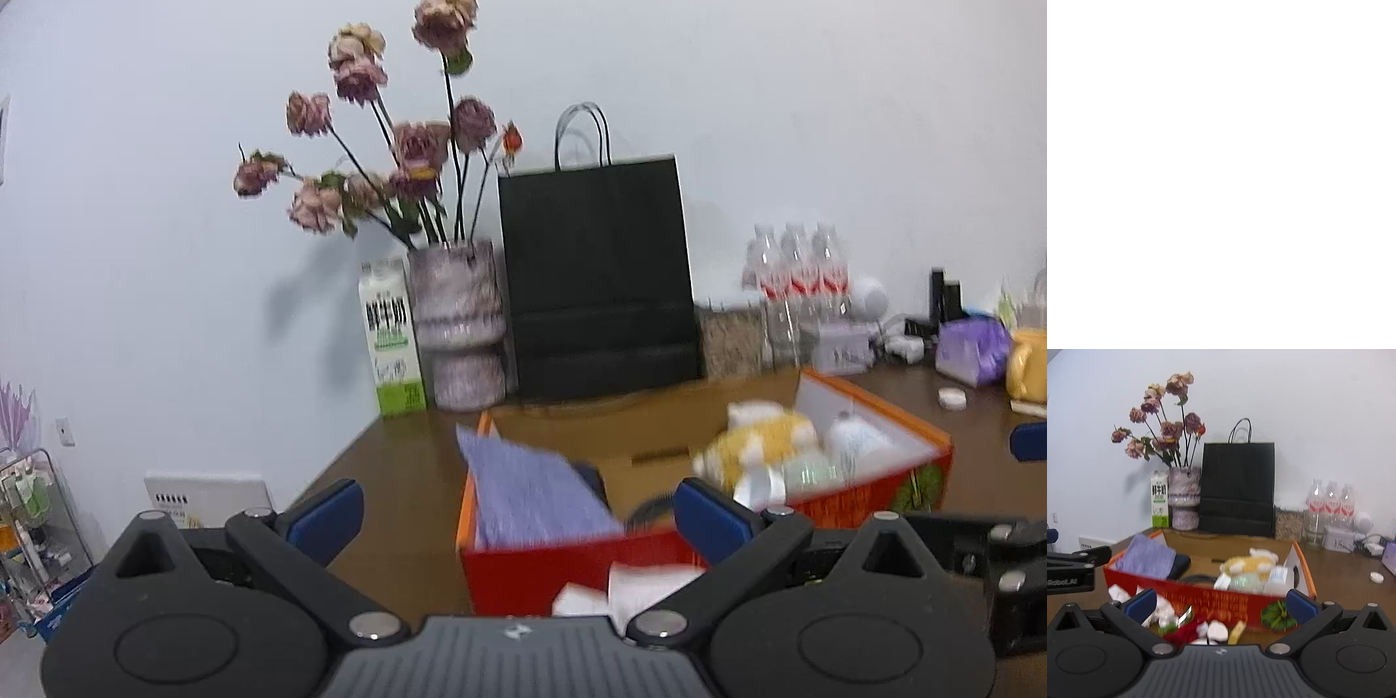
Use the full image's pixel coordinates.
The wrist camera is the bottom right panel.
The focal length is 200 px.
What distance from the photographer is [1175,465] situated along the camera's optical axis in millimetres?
761

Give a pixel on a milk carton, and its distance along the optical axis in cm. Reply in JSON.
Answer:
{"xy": [1160, 499], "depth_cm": 78.5}

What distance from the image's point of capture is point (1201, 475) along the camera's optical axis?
70.1cm

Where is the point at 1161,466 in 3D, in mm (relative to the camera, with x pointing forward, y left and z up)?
(862, 274, 266)

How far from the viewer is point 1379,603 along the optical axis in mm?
287

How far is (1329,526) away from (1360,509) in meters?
0.19

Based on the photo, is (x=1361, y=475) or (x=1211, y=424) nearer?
(x=1361, y=475)

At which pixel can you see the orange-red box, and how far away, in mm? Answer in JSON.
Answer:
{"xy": [1211, 597], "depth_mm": 250}

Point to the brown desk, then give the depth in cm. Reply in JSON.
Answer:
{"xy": [1342, 585], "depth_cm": 37.3}

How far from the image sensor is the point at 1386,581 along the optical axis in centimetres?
36.6

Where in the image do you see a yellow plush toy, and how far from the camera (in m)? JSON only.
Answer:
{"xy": [1251, 564], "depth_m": 0.361}

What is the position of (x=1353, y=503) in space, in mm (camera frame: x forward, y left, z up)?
(619, -486, 86)

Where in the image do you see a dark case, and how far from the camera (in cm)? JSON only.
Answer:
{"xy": [1180, 564], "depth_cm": 41.5}

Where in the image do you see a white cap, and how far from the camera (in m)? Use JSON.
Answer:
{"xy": [1377, 577], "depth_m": 0.376}

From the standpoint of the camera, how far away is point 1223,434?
0.75 m

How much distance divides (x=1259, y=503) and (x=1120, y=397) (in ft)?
3.14

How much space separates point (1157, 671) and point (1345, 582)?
470 mm

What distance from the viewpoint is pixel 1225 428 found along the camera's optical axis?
74.0 centimetres

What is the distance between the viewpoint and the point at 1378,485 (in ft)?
1.97

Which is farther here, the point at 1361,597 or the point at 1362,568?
the point at 1362,568

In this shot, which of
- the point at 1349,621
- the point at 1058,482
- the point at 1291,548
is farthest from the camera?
the point at 1058,482

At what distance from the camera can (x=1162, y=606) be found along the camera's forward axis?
10.29 inches

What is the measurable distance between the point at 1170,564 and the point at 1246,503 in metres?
0.37
